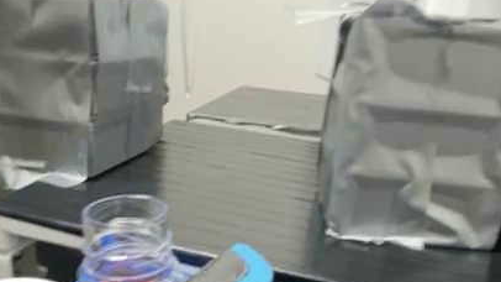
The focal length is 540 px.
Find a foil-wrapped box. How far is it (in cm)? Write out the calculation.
Pixel: (436, 99)
Endpoints: (418, 247), (447, 19)
Size in the image = √((447 - 418)² + (247 - 19)²) = 230 px
Physical size ≈ 11.3 cm
Distance from the camera = focal length · physical size / size in the image = 540 · 11.3 / 230 = 26.5 cm
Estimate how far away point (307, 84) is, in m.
1.123
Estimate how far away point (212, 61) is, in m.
1.174
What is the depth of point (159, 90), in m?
0.405
